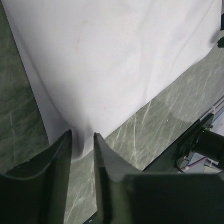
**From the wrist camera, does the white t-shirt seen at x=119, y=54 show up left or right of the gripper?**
right

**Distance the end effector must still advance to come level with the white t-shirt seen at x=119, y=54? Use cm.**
about 5.3 cm

